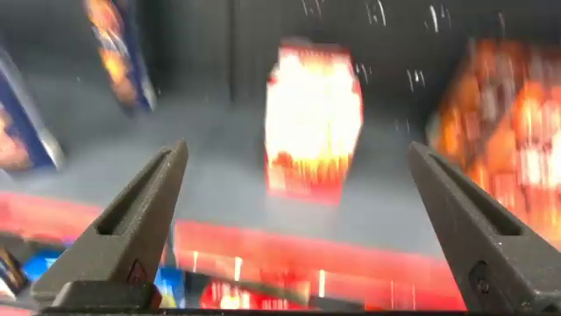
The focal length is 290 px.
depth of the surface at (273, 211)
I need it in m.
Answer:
0.382
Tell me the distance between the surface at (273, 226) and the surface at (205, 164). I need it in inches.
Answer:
5.7
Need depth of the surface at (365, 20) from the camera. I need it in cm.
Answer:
47.2
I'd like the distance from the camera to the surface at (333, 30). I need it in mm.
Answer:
486
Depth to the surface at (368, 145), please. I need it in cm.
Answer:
48.7
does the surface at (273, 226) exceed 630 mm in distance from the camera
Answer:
no
